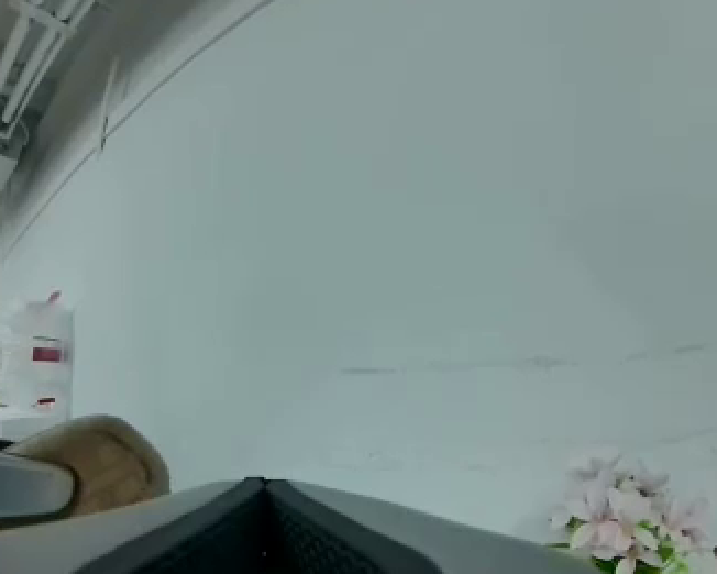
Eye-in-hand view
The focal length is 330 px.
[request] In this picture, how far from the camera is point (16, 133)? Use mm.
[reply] 1794 mm
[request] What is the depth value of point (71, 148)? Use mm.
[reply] 1464 mm
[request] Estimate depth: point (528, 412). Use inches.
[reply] 16.3 in
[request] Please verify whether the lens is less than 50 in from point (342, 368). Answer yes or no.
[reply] Yes
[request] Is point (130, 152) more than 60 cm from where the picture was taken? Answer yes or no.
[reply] Yes
